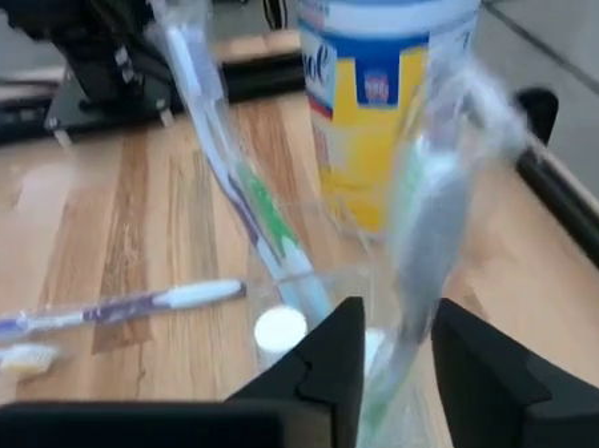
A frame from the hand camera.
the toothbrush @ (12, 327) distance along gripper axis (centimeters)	16.0
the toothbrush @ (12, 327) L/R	left
